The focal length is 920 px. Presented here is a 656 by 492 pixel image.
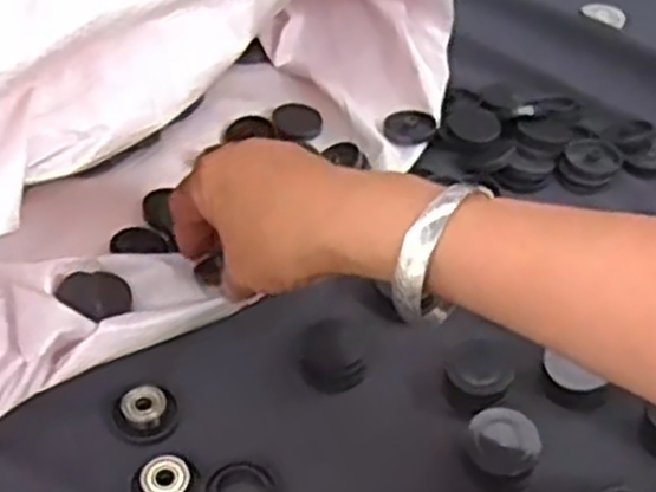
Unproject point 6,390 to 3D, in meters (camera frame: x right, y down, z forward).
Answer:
(-0.142, 0.064, 0.394)

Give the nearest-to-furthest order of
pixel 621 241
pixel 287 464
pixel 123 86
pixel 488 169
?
pixel 621 241 → pixel 123 86 → pixel 287 464 → pixel 488 169

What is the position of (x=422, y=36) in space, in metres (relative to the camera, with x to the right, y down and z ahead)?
(0.063, -0.140, 0.620)

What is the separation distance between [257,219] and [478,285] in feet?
0.327

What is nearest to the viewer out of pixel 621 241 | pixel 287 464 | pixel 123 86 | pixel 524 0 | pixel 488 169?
pixel 621 241

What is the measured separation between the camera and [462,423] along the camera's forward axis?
1.443 ft

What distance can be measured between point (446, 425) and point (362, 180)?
0.139 m

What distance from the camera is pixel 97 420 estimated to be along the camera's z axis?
43.1 centimetres

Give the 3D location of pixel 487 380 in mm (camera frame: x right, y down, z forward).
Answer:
(78, 66, 453)

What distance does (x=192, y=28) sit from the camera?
0.399 m

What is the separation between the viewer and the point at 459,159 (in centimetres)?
58.7

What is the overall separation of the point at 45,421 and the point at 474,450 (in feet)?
0.661

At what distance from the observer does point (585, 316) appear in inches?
12.53

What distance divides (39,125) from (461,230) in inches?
6.74

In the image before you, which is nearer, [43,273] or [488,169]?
[43,273]

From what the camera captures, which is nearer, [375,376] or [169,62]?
[169,62]

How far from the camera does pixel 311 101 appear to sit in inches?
24.10

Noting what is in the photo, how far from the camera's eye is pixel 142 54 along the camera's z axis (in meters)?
0.386

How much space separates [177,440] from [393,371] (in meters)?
0.112

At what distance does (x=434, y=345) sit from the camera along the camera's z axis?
1.538 ft

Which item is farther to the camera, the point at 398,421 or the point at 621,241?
the point at 398,421

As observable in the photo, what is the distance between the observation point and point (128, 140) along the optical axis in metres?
0.377

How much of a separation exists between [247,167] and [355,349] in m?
0.121
